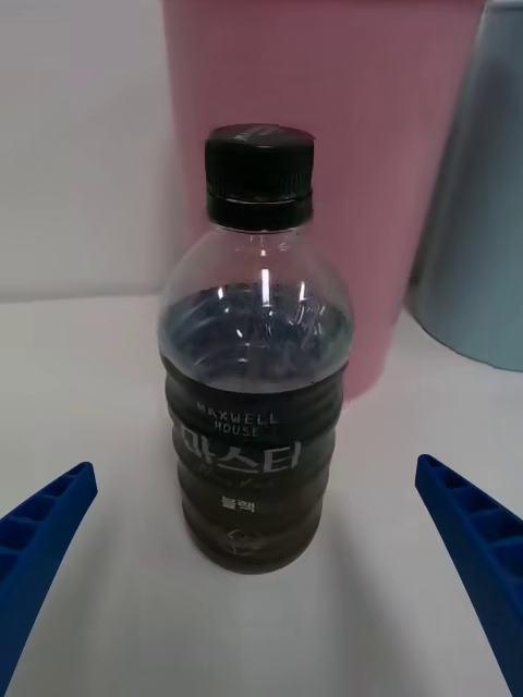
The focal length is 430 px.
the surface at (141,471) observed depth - 0.25m
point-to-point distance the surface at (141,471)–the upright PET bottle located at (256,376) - 0.15m
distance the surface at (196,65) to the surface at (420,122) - 0.10m
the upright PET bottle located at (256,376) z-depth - 0.12m
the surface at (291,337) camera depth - 0.13m
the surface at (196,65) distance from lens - 0.19m
